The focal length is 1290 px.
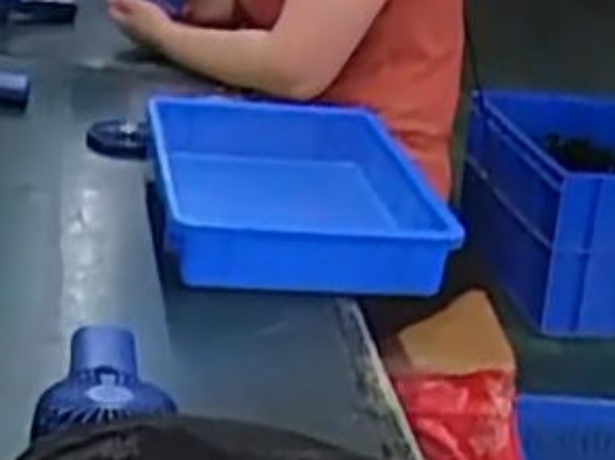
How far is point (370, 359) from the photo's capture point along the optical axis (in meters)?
0.950

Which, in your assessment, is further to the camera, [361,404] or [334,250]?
[334,250]

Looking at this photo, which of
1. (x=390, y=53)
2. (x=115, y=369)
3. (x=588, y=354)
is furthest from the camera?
(x=588, y=354)

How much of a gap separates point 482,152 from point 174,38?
46.81 inches

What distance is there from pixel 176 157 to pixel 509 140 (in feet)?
5.324

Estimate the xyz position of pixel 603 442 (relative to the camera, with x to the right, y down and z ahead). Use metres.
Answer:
(0.426, 0.306, 1.862)

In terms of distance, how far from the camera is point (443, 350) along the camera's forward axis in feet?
4.487

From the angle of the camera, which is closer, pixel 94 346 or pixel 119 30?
pixel 94 346

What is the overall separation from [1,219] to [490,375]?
549 mm

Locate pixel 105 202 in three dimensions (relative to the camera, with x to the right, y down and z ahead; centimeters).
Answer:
(-18.7, -2.5, 118.9)

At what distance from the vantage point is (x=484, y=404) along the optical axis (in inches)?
54.00

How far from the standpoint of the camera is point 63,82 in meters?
1.520

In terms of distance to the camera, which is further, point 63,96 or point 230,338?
point 63,96

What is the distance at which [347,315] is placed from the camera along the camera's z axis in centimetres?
102.2

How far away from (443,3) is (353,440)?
35.37 inches

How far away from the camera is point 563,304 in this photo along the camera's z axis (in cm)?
253.1

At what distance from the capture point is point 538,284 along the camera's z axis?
8.793 ft

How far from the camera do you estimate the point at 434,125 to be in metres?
1.720

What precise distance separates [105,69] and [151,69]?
64 millimetres

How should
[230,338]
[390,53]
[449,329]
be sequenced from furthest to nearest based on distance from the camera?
[390,53], [449,329], [230,338]

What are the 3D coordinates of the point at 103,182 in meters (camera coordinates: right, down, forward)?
(-0.196, -0.046, 1.232)

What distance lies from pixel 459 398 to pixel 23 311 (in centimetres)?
56.2

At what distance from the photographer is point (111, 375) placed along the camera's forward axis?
2.633ft
